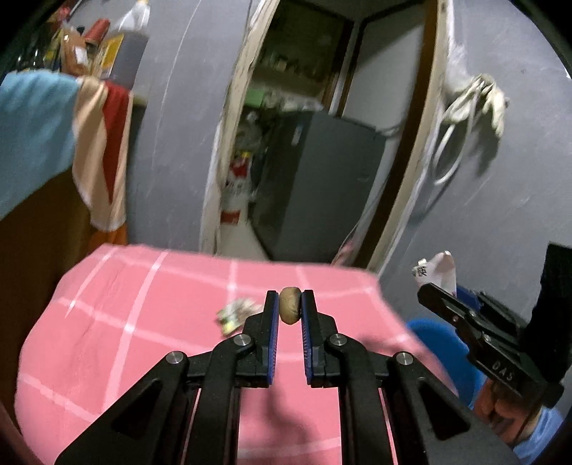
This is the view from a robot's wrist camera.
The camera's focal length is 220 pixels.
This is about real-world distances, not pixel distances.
1. How much is the distance from pixel column 293, row 216 to pixel column 414, row 149?
64.9 centimetres
2. how far away is pixel column 414, row 149 from the camera in this shot
71.4 centimetres
3. How big is the depth gap between pixel column 288, row 185 and pixel column 199, row 379?
98.2 centimetres
4. Out of pixel column 293, row 216 and pixel column 270, row 264, which one is the farther away?
pixel column 293, row 216
5. Pixel column 178, row 396 and pixel column 379, row 96: how much farther off is the second one?
105.3 centimetres
6. Pixel column 288, row 185 from pixel column 178, row 396, distance?
104.4 centimetres
7. How far does pixel column 199, row 379 sit from pixel column 379, row 96?
156.2 centimetres
